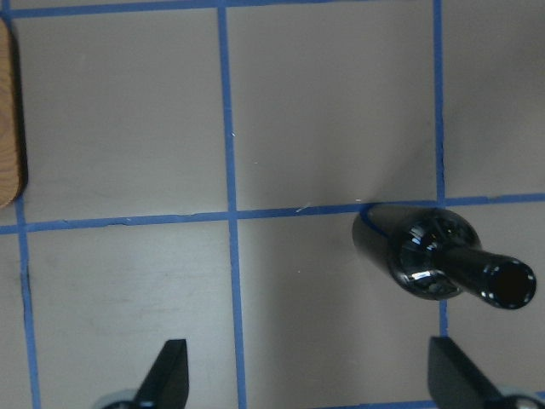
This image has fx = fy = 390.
Q: What lateral correction lines the TCP up with the bottle near (428,246)? Measure in centimetres.
A: 10.0 centimeters to the right.
Q: Distance from the jaw tips to the bottle near (428,246) along the approach axis? Measure in centimetres.
A: 13.0 centimeters.
